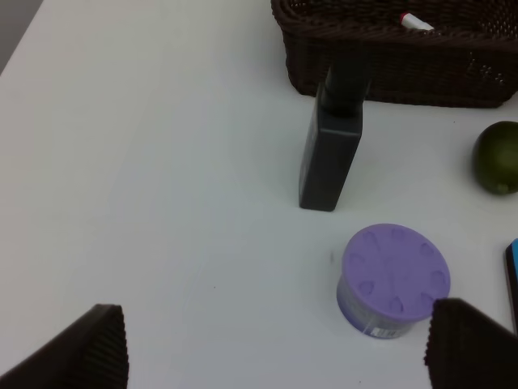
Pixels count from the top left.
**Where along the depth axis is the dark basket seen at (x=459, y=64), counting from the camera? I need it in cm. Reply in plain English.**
Relative to the camera, the dark basket seen at (x=459, y=64) sits at a depth of 47.0 cm.

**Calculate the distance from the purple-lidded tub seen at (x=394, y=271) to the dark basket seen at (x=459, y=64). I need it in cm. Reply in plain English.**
The segment joining the purple-lidded tub seen at (x=394, y=271) and the dark basket seen at (x=459, y=64) has a length of 23.4 cm.

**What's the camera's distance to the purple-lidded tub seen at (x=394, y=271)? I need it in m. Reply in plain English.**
The purple-lidded tub seen at (x=394, y=271) lies at roughly 0.350 m from the camera.

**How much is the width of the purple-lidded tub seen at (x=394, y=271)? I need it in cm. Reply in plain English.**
For the purple-lidded tub seen at (x=394, y=271), the width is 8.4 cm.

